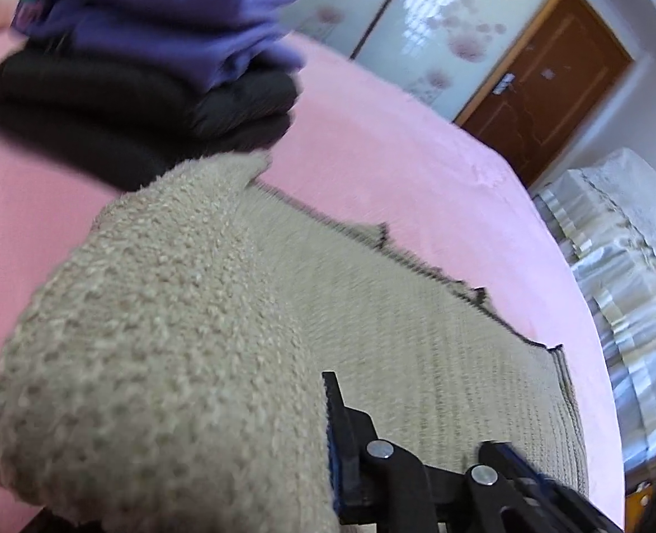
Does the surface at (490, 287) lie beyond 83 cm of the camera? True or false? false
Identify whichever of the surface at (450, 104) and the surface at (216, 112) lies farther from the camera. the surface at (450, 104)
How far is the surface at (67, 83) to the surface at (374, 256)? 30.8 cm
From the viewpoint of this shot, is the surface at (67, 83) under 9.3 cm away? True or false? false
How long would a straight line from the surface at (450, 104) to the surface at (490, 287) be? 159.3 cm
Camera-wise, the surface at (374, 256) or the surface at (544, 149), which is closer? the surface at (374, 256)
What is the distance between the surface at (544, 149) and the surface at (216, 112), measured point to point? 279.3 cm
